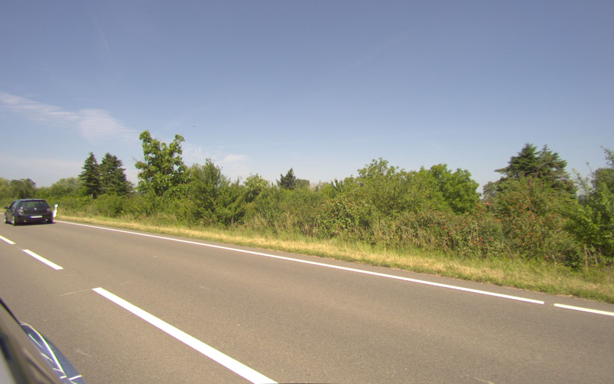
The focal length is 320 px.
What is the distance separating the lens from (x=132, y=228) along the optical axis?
15.5m

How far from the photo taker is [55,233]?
13740mm

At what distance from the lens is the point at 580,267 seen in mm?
6752

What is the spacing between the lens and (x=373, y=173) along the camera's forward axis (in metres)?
38.7

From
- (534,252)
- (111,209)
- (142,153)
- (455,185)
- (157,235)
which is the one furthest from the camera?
(455,185)

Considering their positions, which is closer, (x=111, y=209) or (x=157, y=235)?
(x=157, y=235)

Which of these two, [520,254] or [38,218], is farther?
[38,218]

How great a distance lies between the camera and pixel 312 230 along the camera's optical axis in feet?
37.1

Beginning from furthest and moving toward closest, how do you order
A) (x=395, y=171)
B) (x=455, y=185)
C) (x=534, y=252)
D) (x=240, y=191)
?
(x=455, y=185)
(x=395, y=171)
(x=240, y=191)
(x=534, y=252)

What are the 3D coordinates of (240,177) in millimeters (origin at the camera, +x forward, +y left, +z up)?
(15585, 3002, 655)

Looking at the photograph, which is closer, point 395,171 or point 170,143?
point 170,143

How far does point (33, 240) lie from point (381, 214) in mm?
12348

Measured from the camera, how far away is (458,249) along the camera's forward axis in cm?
867

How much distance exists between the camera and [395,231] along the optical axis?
34.0 feet

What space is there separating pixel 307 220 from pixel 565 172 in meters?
37.5

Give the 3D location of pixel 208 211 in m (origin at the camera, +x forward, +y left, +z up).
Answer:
(15.08, 4.42, -0.92)

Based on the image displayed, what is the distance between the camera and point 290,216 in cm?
1199

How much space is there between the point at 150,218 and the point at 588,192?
1950cm

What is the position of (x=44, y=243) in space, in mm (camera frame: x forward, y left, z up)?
(10617, 8558, -1698)

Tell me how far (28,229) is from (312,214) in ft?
46.3

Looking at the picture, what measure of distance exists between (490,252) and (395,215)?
4141 millimetres

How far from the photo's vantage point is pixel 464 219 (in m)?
8.99

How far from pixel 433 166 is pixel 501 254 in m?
40.9
